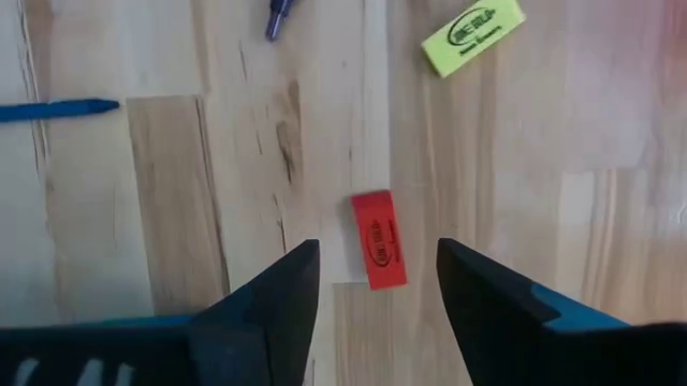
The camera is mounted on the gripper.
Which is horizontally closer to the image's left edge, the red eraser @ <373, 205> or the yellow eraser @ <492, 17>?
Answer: the red eraser
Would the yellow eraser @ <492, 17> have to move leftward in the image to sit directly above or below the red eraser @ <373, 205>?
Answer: yes
